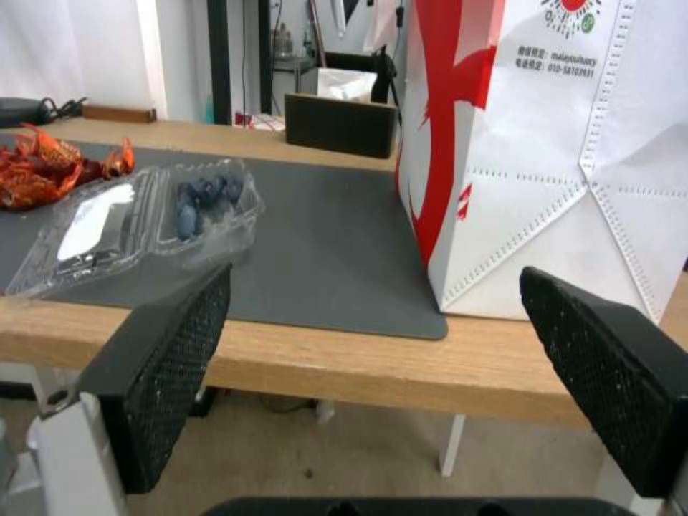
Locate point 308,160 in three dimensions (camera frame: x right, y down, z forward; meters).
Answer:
(-0.071, -0.146, 0.678)

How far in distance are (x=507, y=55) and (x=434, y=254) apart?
13.2cm

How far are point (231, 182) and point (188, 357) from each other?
0.388m

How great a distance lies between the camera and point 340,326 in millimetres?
284

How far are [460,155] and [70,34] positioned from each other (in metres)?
0.961

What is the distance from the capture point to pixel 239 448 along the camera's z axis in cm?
111.1

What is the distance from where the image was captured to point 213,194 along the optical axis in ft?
1.460

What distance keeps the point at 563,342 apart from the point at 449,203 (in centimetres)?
19.7

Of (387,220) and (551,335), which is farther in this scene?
(387,220)

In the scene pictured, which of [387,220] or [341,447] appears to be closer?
[387,220]

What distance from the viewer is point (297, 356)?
0.835 ft

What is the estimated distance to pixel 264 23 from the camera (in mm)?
1349

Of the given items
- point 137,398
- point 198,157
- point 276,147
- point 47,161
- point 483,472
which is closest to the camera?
point 137,398

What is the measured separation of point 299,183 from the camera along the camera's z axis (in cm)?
55.7

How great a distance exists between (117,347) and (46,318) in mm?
257

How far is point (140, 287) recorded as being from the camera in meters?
0.302

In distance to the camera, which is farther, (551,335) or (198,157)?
(198,157)

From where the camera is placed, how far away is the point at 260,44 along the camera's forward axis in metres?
1.379

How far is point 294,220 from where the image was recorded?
17.26 inches

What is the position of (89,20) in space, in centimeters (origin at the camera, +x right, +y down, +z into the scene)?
(-56.6, -39.9, 76.2)

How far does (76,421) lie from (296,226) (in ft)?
1.211

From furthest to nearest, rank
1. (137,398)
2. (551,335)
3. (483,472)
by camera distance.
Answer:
(483,472)
(551,335)
(137,398)

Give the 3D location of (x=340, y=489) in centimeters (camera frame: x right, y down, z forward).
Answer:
(-1.3, 51.5, 103.9)
